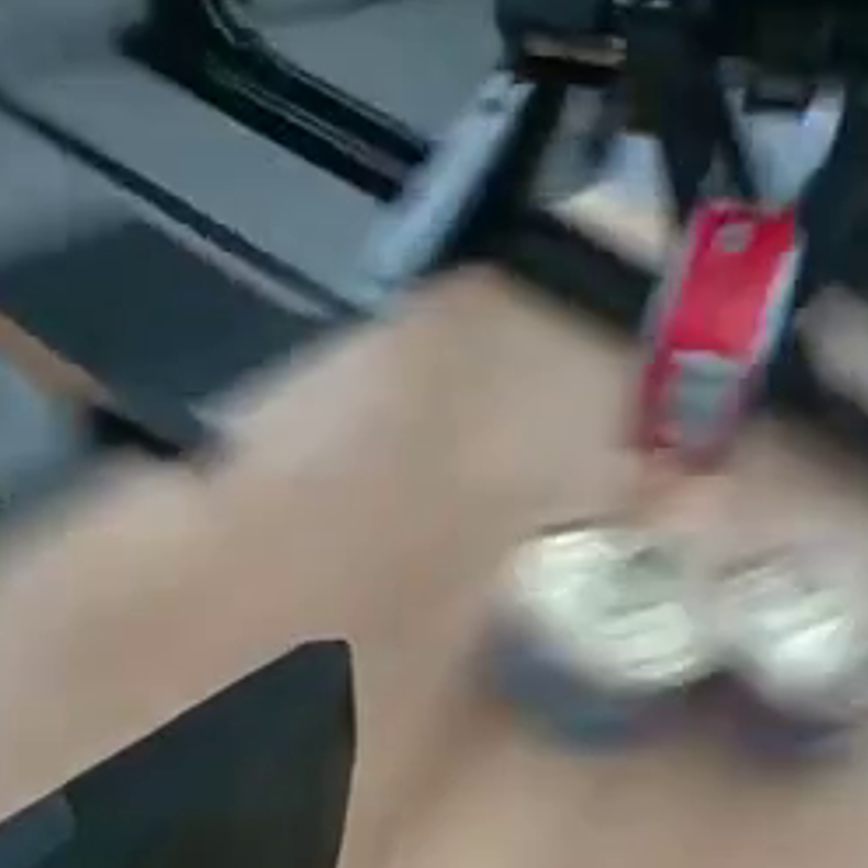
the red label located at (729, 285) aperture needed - 1.4 in
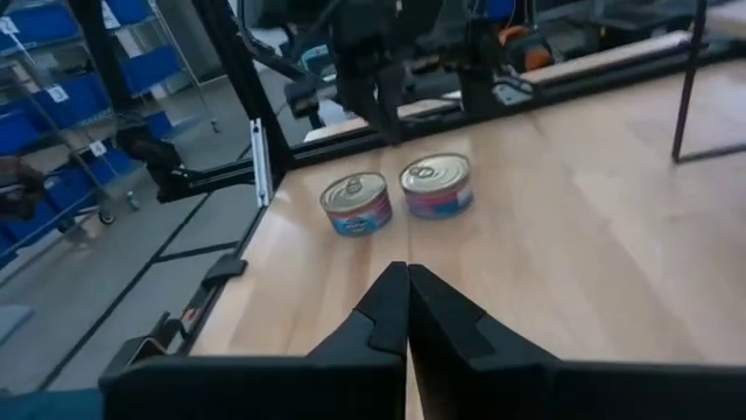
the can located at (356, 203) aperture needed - 3.0 in
